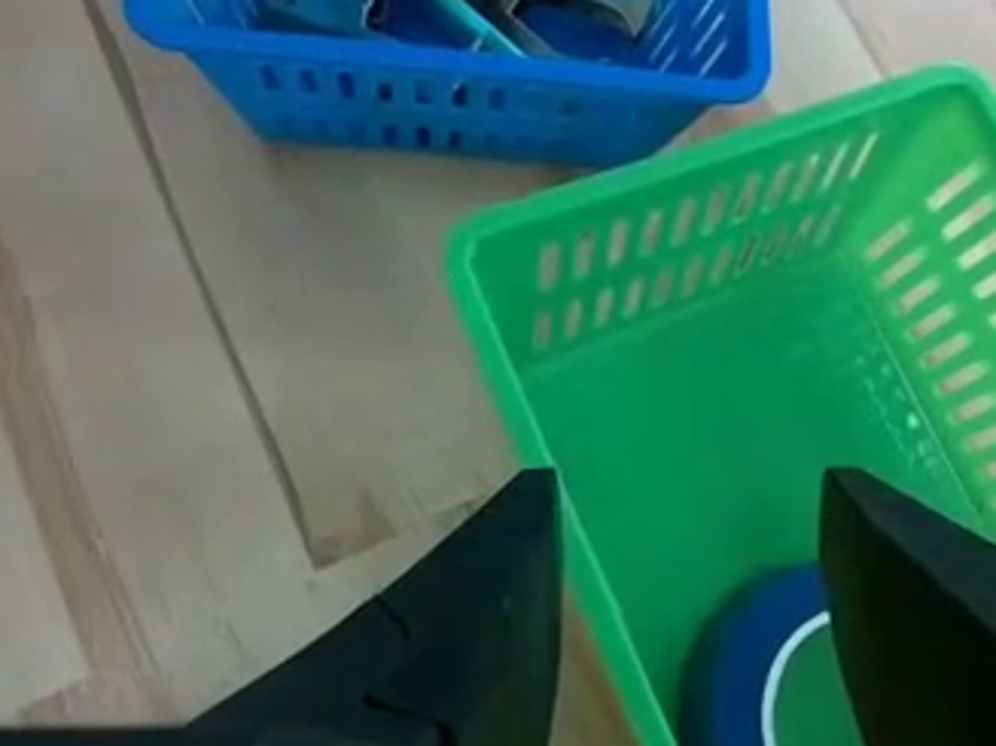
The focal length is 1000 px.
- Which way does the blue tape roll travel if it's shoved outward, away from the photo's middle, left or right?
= right
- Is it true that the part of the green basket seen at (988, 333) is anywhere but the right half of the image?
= no
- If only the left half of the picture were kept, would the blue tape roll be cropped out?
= yes
